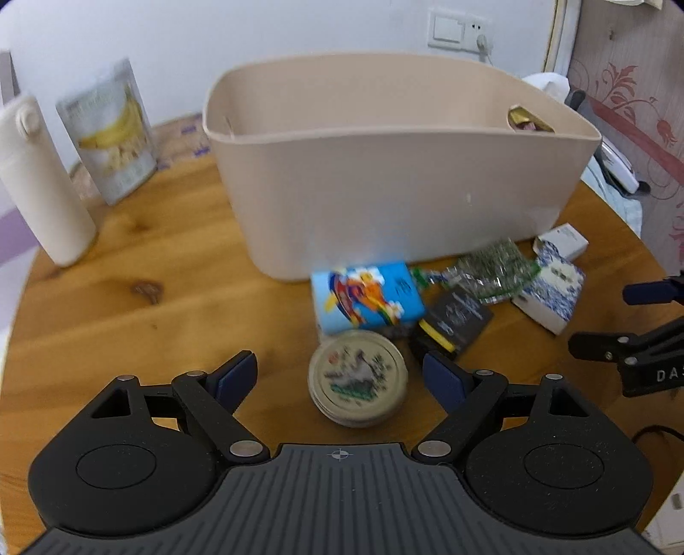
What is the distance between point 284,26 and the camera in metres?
0.406

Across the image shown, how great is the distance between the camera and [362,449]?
6.2 centimetres

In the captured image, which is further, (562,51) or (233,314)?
(562,51)

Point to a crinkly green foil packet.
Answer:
(492, 267)

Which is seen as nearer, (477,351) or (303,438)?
(303,438)

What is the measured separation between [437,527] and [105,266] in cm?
31.7

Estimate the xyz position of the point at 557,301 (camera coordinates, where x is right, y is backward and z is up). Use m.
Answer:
(0.155, -0.190, -0.015)

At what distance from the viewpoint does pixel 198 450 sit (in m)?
0.057

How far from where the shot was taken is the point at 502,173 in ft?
0.543

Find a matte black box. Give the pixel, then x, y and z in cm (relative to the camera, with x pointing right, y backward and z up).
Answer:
(455, 320), at (6.5, -17.2, -2.3)

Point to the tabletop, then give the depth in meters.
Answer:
[150,308], 0.213 meters

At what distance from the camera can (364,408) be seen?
0.152 m

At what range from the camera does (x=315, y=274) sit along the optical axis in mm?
206

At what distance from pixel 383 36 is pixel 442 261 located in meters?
0.499

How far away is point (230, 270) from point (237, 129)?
0.434 ft

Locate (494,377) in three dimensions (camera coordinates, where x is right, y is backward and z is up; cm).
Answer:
(5.1, -9.4, -3.2)

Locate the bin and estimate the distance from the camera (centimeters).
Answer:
(385, 171), 14.9 centimeters

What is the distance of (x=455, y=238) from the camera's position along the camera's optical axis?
8.30 inches

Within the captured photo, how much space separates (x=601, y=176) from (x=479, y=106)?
30.4 cm

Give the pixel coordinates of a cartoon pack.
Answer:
(368,299)

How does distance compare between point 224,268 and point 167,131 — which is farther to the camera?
point 167,131

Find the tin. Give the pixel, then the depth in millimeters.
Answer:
(358, 378), 162 millimeters

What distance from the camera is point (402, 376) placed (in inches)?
6.37
